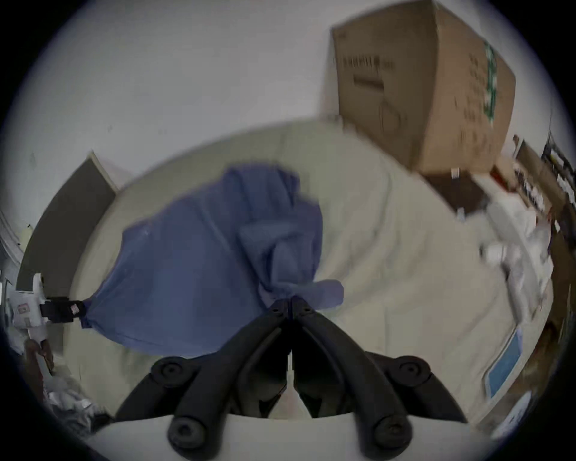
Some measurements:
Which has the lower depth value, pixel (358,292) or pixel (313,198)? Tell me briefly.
Looks like pixel (358,292).
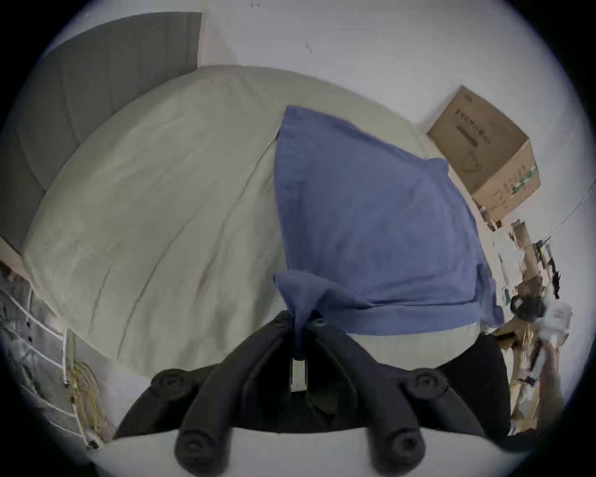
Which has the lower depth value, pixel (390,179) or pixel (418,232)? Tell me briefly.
Looks like pixel (418,232).
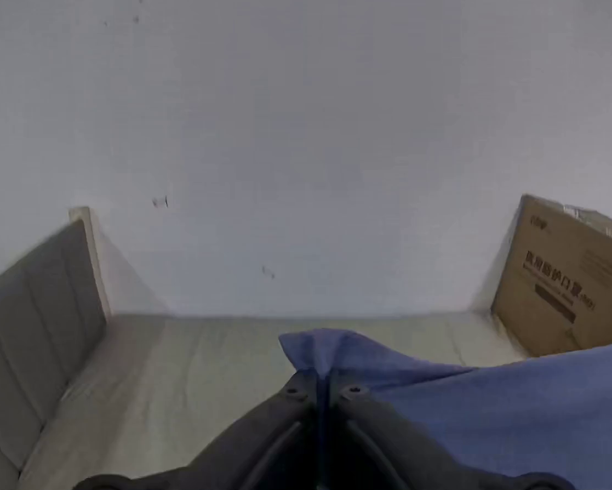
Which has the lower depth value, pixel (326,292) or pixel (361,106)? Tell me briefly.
Looks like pixel (361,106).
